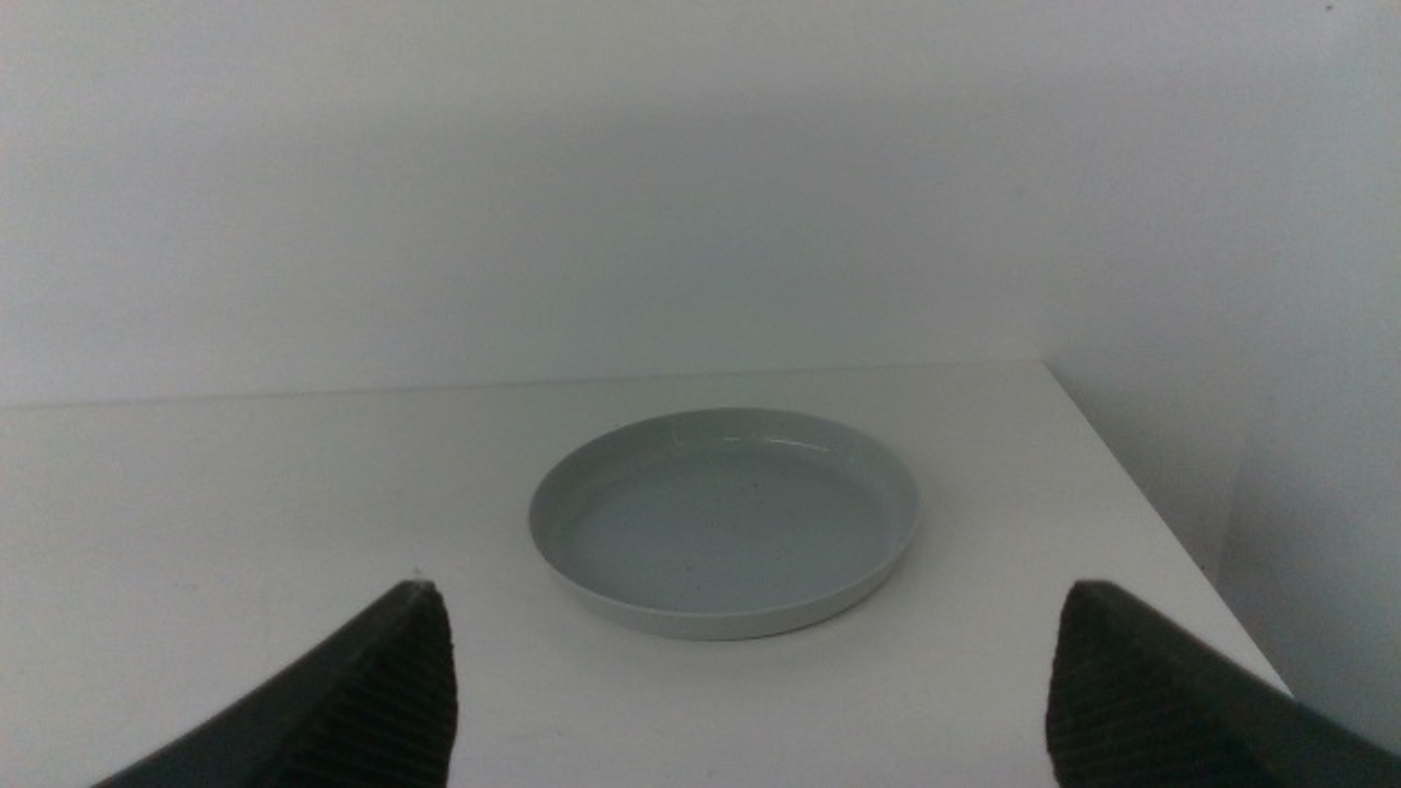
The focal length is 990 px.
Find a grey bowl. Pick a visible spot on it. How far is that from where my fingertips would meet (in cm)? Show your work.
Where the fingertips would meet: pixel (756, 655), depth ≈ 11.9 cm
Grey bowl: pixel (723, 517), depth ≈ 49.2 cm
Ahead = object depth − fingertip depth = 49.2 − 11.9 = 37.3 cm
Right of the fingertips ≈ 0.5 cm
Down from the fingertips ≈ 3.1 cm
Straight-line distance = √(ahead² + right² + down²) = √(37.3² + 0.5² + 3.1²) = 37.4 cm
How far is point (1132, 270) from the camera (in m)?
0.628
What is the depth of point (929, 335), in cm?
65.0
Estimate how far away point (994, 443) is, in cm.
56.1
